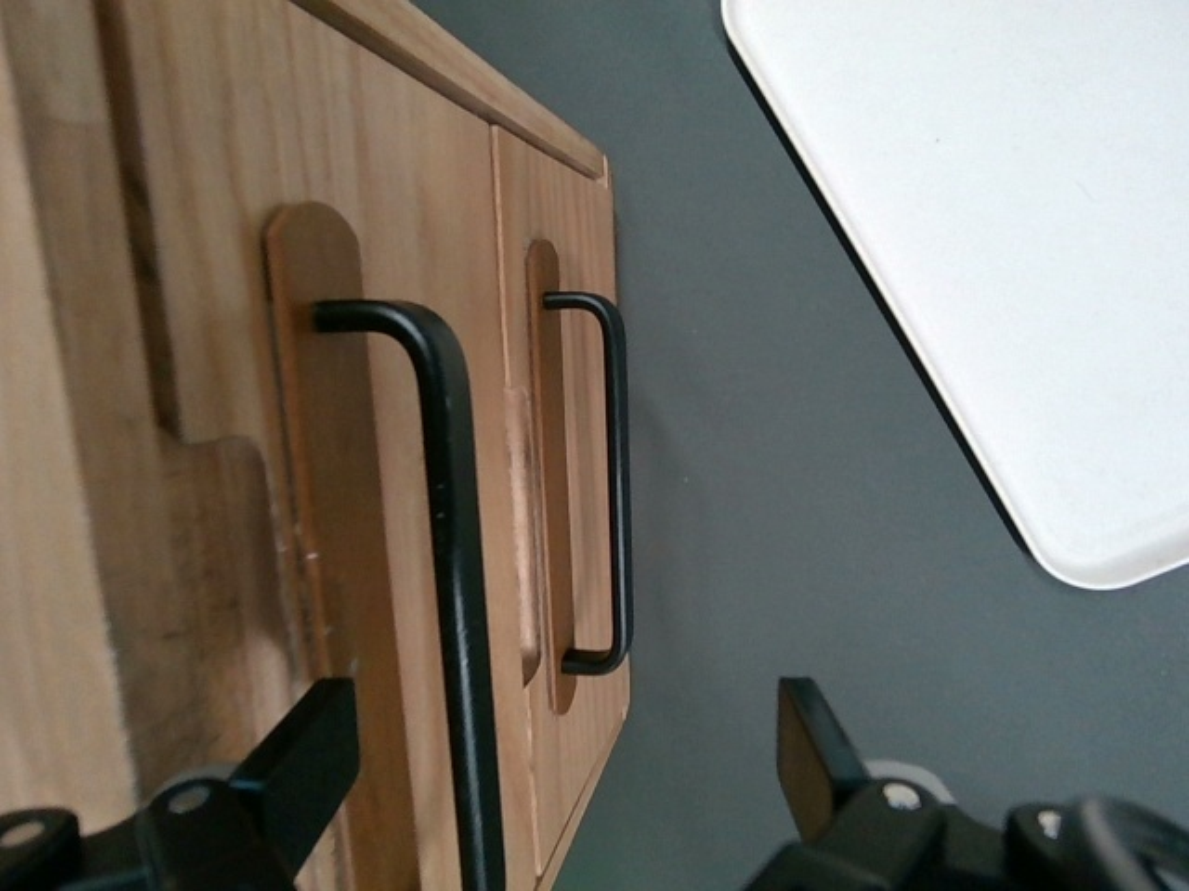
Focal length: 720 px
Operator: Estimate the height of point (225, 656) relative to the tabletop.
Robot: 31.6 cm
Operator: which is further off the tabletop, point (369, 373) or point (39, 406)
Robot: Point (39, 406)
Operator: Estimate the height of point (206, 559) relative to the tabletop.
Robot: 31.6 cm
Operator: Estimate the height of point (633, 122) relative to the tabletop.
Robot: 0.0 cm
